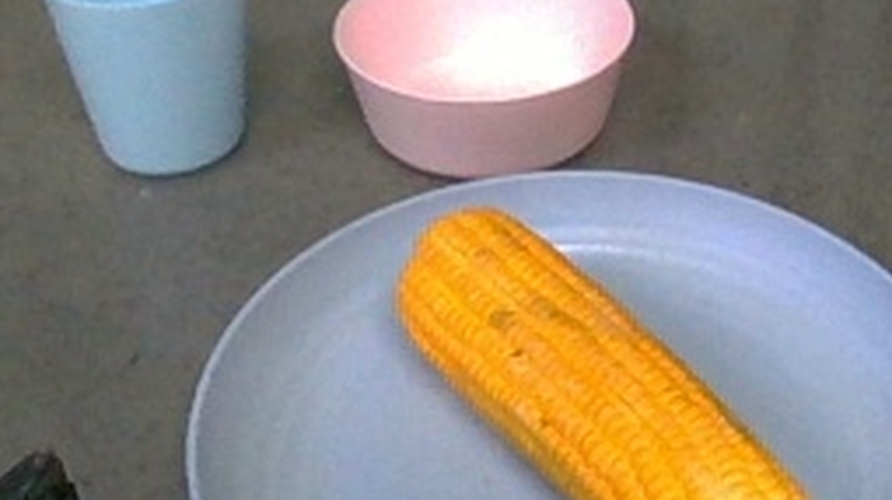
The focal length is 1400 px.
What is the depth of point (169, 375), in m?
0.449
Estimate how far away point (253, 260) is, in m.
0.501
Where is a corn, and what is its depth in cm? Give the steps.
Position in the image: (543, 351)
Edge pixels: (545, 476), (666, 349)
Apparent size = √((666 - 545)² + (476 - 349)²) = 175 px
Actual size ≈ 4.7 cm
Depth = focal length × actual size / apparent size = 1400 × 4.7 / 175 = 37.6 cm
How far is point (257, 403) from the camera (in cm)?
40.8
